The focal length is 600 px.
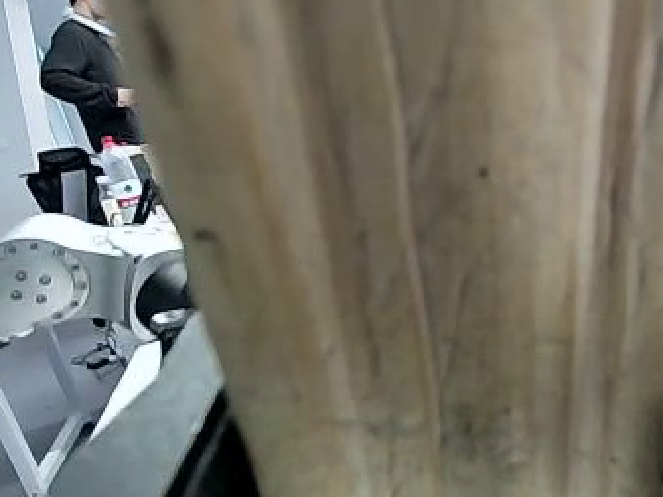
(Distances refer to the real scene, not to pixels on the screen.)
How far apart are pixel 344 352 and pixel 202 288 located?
1.4 cm

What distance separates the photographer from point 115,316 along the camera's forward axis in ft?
1.30

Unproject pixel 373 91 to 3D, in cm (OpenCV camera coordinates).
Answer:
(0.3, -1.2, 4.7)

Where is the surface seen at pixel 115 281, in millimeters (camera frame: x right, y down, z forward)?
(-123, 19, 389)

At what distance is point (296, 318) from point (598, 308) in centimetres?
2.8

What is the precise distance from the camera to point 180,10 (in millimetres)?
46

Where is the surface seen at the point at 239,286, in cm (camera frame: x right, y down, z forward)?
(-0.8, 0.3, 5.7)

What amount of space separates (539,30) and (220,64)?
2.4cm

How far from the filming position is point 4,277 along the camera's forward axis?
0.39 meters

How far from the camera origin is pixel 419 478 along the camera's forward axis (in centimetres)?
6.3

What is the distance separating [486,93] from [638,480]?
4.6 centimetres

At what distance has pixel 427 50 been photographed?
45 mm

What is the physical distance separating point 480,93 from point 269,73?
0.02 meters

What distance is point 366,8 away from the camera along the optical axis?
44mm

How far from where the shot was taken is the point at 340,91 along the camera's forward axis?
4.7 centimetres

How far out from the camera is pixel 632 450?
0.06 m

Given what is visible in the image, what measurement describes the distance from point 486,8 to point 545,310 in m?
0.03

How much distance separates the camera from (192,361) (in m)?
0.07
